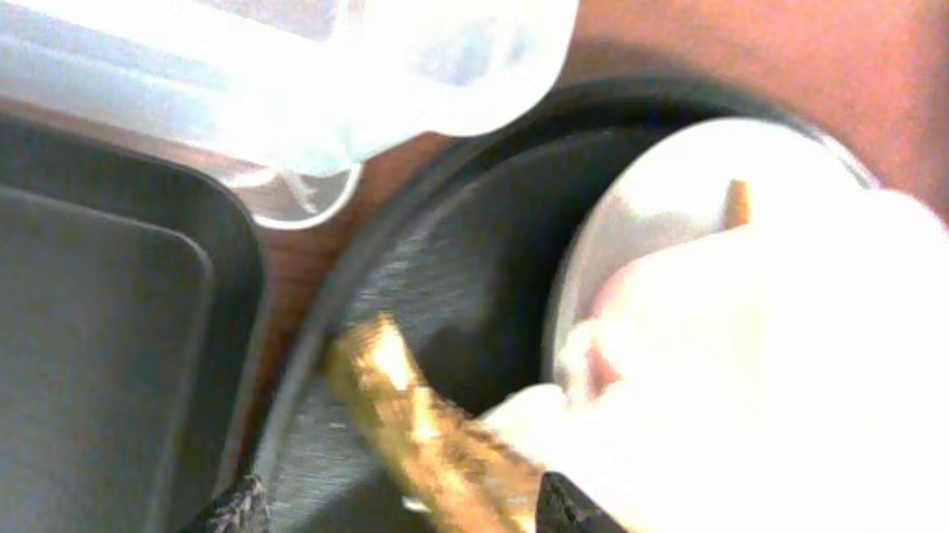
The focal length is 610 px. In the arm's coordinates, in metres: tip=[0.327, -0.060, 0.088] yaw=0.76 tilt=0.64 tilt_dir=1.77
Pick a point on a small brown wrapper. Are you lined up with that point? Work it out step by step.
Small brown wrapper: pixel (415, 429)
Where the gripper would land, going straight down: (291, 425)
Error right in the picture ≈ 0.025 m
Error up in the picture ≈ 0.003 m
Picture right, in the arm's axes = (cos(yaw), sin(yaw)) = (cos(0.76), sin(0.76)) = (0.725, 0.689)
Picture up, in the arm's axes = (-sin(yaw), cos(yaw)) = (-0.689, 0.725)
Move = error right × picture right + error up × picture up = 0.025 × (0.725, 0.689) + 0.003 × (-0.689, 0.725) = (0.016, 0.019) m
Target = tip + move = (0.327, -0.060) + (0.016, 0.019) = (0.343, -0.041) m
Distance to move = √(0.016² + 0.019²) = 0.025 m
Lined up (within 0.02 m)? 0.025 ≥ 0.02, so no
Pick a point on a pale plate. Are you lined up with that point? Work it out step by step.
Pale plate: pixel (649, 199)
Where the gripper would land, going straight down: (291, 425)
Error right in the picture ≈ 0.138 m
Error up in the picture ≈ 0.081 m
Picture right, in the arm's axes = (cos(yaw), sin(yaw)) = (cos(0.76), sin(0.76)) = (0.725, 0.689)
Picture up, in the arm's axes = (-sin(yaw), cos(yaw)) = (-0.689, 0.725)
Move = error right × picture right + error up × picture up = 0.138 × (0.725, 0.689) + 0.081 × (-0.689, 0.725) = (0.044, 0.154) m
Target = tip + move = (0.327, -0.060) + (0.044, 0.154) = (0.371, 0.094) m
Distance to move = √(0.044² + 0.154²) = 0.160 m
Lined up (within 0.02 m)? 0.160 ≥ 0.02, so no
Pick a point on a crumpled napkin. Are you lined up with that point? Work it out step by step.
Crumpled napkin: pixel (740, 403)
Where the gripper would land, going straight down: (291, 425)
Error right in the picture ≈ 0.119 m
Error up in the picture ≈ 0.008 m
Picture right, in the arm's axes = (cos(yaw), sin(yaw)) = (cos(0.76), sin(0.76)) = (0.725, 0.689)
Picture up, in the arm's axes = (-sin(yaw), cos(yaw)) = (-0.689, 0.725)
Move = error right × picture right + error up × picture up = 0.119 × (0.725, 0.689) + 0.008 × (-0.689, 0.725) = (0.081, 0.088) m
Target = tip + move = (0.327, -0.060) + (0.081, 0.088) = (0.408, 0.028) m
Distance to move = √(0.081² + 0.088²) = 0.120 m
Lined up (within 0.02 m)? 0.120 ≥ 0.02, so no
